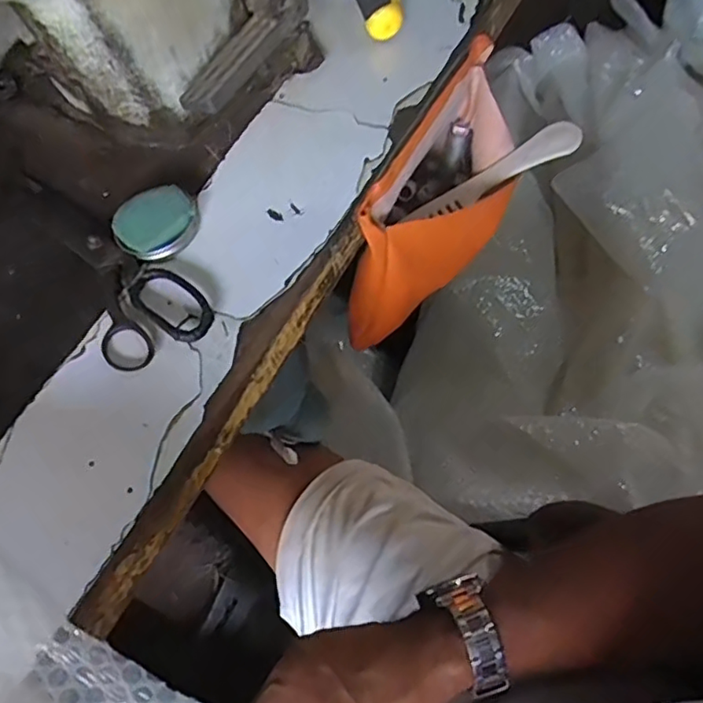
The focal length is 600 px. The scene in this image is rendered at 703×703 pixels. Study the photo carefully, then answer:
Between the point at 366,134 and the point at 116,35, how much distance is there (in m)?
0.170

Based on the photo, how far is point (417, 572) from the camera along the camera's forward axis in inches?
18.44

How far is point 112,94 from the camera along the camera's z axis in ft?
1.277

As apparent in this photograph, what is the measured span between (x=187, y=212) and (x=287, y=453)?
0.738 feet

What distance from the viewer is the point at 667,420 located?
2.808 feet

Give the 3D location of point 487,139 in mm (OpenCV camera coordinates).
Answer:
(117, -182, 515)

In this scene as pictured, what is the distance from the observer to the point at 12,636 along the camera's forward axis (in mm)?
300

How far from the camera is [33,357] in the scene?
1.216 ft

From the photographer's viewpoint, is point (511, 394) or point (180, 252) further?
point (511, 394)

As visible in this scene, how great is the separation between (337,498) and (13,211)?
326 mm

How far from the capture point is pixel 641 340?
83.9 centimetres

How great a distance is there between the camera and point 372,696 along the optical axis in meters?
0.307

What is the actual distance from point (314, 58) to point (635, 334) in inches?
24.11

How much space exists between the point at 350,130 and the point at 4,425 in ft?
0.975

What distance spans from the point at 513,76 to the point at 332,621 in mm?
1074

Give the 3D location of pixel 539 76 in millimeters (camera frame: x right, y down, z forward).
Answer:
(345, -503, 1096)

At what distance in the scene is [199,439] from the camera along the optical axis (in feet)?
1.149

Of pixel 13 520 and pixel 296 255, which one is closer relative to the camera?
pixel 13 520

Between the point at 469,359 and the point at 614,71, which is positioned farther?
the point at 614,71

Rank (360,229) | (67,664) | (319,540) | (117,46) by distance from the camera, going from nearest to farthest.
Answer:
(67,664) < (117,46) < (360,229) < (319,540)

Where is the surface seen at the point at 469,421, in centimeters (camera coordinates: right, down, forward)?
(16.5, 9.8, 83.2)

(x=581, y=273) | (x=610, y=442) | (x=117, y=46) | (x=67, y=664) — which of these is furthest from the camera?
(x=581, y=273)

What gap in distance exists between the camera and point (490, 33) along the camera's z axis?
0.507 m
